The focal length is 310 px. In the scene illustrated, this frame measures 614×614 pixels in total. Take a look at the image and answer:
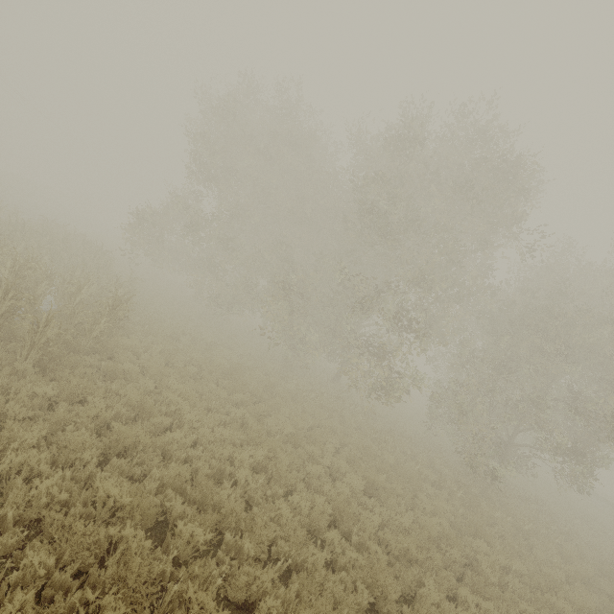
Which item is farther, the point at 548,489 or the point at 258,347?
the point at 548,489

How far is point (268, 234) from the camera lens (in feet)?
73.5

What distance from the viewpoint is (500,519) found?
38.7ft

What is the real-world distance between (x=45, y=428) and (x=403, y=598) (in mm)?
7959

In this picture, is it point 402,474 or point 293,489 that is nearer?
point 293,489

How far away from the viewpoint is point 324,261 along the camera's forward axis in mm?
18531

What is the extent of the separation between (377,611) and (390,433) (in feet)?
35.2

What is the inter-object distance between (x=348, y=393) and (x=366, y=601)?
48.8 feet

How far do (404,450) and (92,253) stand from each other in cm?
2006

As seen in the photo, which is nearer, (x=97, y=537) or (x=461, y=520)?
(x=97, y=537)

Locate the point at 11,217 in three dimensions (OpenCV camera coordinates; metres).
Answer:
(-17.69, -5.38, 18.41)

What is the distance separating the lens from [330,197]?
20.9 m

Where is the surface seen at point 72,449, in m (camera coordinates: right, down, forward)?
(-4.47, 2.72, 5.85)

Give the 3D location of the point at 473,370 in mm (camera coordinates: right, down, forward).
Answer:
(8667, 3322, 15984)

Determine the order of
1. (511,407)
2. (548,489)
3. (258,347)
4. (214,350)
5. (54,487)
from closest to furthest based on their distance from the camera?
(54,487) → (214,350) → (511,407) → (258,347) → (548,489)

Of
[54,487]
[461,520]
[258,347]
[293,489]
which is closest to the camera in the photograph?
[54,487]

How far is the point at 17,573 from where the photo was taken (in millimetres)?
3639

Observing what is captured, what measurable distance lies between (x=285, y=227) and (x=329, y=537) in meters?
19.0

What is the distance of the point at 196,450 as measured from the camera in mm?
7316

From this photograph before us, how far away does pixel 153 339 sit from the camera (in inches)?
498

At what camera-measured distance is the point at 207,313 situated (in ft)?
73.3

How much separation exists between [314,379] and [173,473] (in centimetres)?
1307
